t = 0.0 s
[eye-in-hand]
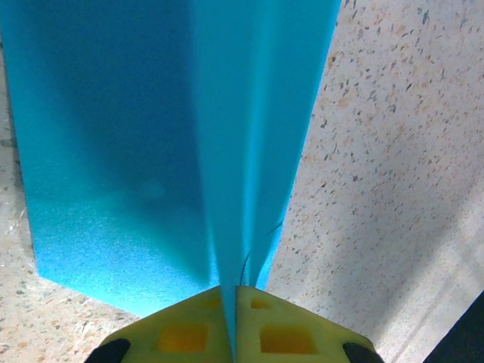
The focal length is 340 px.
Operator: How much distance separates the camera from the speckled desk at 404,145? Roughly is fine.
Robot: 182 mm
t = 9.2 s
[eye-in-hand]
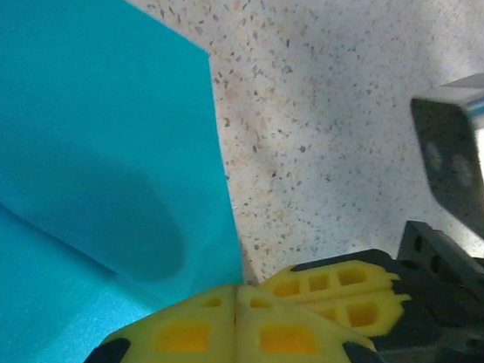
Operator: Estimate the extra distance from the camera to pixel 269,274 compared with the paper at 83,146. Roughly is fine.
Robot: 54 mm
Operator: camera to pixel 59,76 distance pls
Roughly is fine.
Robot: 89 mm
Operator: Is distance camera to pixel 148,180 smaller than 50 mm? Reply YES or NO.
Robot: NO
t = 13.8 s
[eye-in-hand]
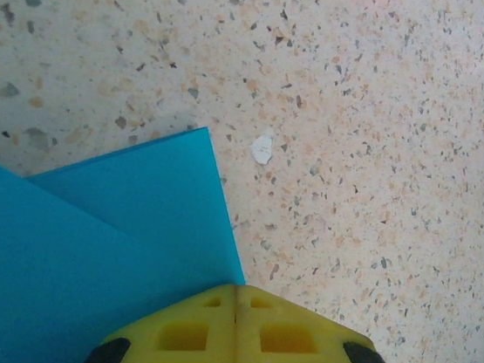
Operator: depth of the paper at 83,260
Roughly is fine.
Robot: 69 mm
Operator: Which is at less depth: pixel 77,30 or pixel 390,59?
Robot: pixel 77,30
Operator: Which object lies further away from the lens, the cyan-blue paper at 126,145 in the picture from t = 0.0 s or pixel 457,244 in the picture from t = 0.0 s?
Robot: pixel 457,244 in the picture from t = 0.0 s
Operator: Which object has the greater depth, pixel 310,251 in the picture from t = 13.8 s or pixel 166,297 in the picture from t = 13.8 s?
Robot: pixel 310,251 in the picture from t = 13.8 s
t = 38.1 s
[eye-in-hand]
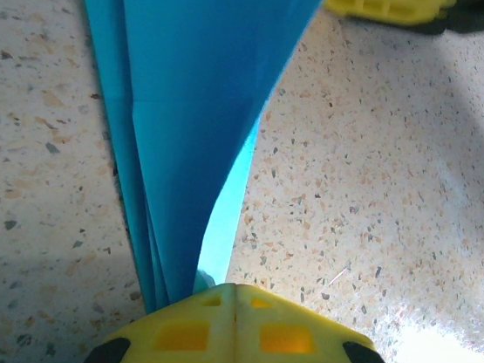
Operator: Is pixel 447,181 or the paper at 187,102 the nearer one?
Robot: the paper at 187,102
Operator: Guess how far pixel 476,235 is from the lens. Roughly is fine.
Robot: 205 mm
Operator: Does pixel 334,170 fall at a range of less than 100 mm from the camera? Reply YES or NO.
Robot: NO
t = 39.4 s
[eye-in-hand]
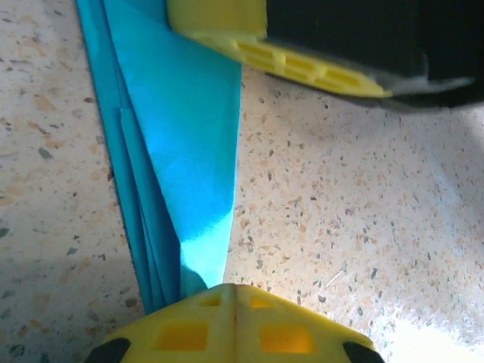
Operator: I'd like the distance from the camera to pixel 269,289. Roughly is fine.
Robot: 109 mm
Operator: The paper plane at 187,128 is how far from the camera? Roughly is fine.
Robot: 98 mm
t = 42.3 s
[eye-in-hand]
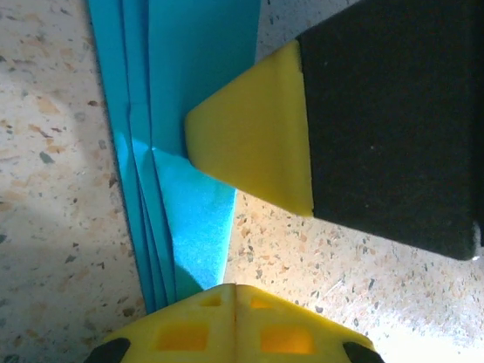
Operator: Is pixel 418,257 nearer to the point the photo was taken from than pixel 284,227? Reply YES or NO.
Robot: NO
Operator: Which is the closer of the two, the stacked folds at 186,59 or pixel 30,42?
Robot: pixel 30,42
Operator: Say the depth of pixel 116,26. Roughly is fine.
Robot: 86 mm
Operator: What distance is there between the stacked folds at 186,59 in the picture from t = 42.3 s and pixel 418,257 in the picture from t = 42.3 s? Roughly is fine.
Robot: 146 mm
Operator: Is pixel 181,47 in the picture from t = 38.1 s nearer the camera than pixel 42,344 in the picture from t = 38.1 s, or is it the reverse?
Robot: pixel 42,344 in the picture from t = 38.1 s
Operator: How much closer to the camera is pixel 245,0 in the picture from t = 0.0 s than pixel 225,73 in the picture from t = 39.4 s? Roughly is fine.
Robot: 23 mm
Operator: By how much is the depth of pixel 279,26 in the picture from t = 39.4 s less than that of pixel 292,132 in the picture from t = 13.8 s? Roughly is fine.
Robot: 30 mm
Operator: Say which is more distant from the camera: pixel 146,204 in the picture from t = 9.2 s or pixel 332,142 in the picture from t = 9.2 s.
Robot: pixel 332,142 in the picture from t = 9.2 s
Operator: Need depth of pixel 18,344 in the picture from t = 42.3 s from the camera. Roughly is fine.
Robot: 67 mm
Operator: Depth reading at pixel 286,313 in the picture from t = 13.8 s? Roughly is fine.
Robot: 75 mm
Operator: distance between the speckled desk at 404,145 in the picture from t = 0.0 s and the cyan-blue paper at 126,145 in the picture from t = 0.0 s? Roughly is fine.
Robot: 151 mm
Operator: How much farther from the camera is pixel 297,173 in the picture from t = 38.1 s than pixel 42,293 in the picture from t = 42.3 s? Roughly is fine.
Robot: 54 mm
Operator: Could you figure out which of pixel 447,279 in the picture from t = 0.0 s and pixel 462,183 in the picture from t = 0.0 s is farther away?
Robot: pixel 447,279 in the picture from t = 0.0 s
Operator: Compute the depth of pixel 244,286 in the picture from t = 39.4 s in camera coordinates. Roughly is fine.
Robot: 89 mm
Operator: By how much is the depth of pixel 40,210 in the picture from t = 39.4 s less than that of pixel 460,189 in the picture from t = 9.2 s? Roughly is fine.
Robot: 29 mm
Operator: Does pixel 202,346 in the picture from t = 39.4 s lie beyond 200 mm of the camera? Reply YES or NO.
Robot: NO
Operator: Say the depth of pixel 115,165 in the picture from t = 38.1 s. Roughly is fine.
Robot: 86 mm
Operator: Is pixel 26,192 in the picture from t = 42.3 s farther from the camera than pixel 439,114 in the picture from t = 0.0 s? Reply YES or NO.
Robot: NO
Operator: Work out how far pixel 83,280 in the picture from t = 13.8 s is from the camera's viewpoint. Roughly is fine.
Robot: 69 mm
